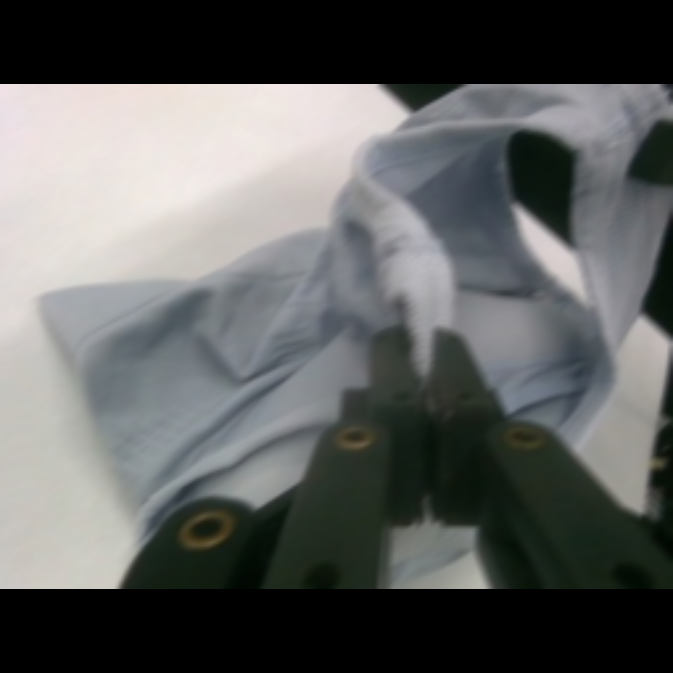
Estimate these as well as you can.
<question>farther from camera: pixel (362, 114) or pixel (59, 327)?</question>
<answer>pixel (362, 114)</answer>
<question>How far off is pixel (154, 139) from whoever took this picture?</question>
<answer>12.5 in</answer>
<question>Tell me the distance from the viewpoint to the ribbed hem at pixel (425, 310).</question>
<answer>4.1 in</answer>
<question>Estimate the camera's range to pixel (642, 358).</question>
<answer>16.6 in</answer>
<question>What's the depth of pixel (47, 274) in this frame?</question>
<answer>9.4 in</answer>
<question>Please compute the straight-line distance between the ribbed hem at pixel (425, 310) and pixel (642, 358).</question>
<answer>16.6 in</answer>
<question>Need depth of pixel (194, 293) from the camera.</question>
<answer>9.2 in</answer>
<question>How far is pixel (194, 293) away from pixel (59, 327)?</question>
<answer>2.5 in</answer>
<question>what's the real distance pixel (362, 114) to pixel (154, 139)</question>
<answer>8.5 in</answer>
